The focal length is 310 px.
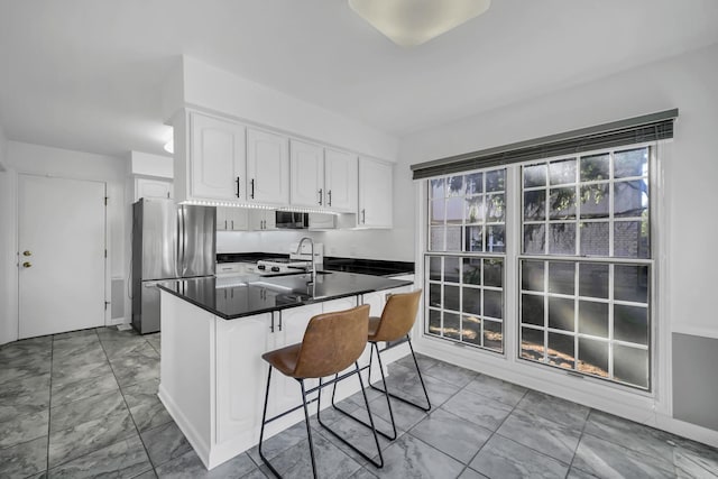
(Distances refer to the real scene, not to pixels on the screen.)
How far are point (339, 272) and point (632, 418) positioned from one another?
2783 millimetres

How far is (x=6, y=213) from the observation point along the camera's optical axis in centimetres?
373

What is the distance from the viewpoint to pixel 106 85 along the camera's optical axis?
2.44 meters

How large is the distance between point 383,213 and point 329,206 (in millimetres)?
811

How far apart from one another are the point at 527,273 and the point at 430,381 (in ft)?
4.29

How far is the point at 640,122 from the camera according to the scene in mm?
2154

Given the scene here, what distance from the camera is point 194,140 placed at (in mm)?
2217

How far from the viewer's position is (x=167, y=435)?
2.02 meters

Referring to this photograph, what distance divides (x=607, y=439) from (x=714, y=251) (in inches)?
53.3

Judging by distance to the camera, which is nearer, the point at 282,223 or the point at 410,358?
the point at 410,358

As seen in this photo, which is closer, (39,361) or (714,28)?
(714,28)

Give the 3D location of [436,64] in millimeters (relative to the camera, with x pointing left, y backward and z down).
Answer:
(-541, -2182, -1215)

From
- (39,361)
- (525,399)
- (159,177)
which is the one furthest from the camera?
(159,177)

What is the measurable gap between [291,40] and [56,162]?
4123 mm

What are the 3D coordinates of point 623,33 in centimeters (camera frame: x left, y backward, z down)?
(-156, -186, -122)

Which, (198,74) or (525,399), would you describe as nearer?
(198,74)

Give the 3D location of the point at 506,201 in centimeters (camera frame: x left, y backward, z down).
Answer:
(-136, -289, -35)

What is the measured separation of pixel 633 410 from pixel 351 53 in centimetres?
314

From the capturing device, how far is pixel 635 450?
1914 mm

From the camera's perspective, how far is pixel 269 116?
2.55 metres

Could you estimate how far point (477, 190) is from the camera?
318 centimetres

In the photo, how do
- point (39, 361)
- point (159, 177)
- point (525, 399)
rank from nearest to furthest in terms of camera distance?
point (525, 399) < point (39, 361) < point (159, 177)

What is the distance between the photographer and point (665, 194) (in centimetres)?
210
